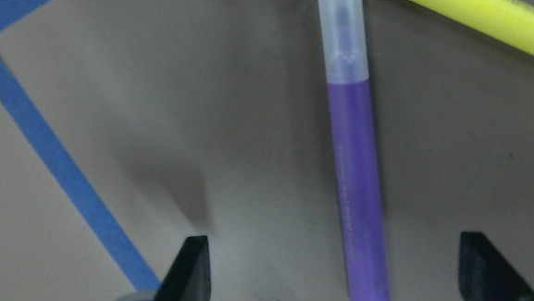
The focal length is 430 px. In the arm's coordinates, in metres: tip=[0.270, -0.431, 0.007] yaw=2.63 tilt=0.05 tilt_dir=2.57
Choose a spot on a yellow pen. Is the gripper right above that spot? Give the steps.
Yellow pen: at (482, 6)
Spot straight below the gripper: (328, 231)
Gap right in the image ≈ 0.054 m
Gap up in the image ≈ 0.088 m
Image right, in the arm's axes = (cos(yaw), sin(yaw)) = (cos(2.63), sin(2.63)) = (-0.872, 0.490)
Image up, in the arm's axes = (-sin(yaw), cos(yaw)) = (-0.490, -0.872)
Move = gap right · image right + gap up · image up = 0.054 · (-0.872, 0.490) + 0.088 · (-0.490, -0.872) = (-0.090, -0.050) m
Target = tip + move = (0.270, -0.431) + (-0.090, -0.050) = (0.180, -0.481) m
Distance to move = √((-0.090)² + (-0.050)²) = 0.103 m
Lined up (within 0.02 m)? 0.103 ≥ 0.02, so no
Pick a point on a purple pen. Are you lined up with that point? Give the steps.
Purple pen: at (356, 173)
Spot straight below the gripper: (328, 231)
Gap right in the image ≈ 0.010 m
Gap up in the image ≈ 0.026 m
Image right, in the arm's axes = (cos(yaw), sin(yaw)) = (cos(2.63), sin(2.63)) = (-0.872, 0.490)
Image up, in the arm's axes = (-sin(yaw), cos(yaw)) = (-0.490, -0.872)
Move = gap right · image right + gap up · image up = 0.010 · (-0.872, 0.490) + 0.026 · (-0.490, -0.872) = (-0.021, -0.018) m
Target = tip + move = (0.270, -0.431) + (-0.021, -0.018) = (0.249, -0.449) m
Distance to move = √((-0.021)² + (-0.018)²) = 0.028 m
Lined up (within 0.02 m)? 0.028 ≥ 0.02, so no
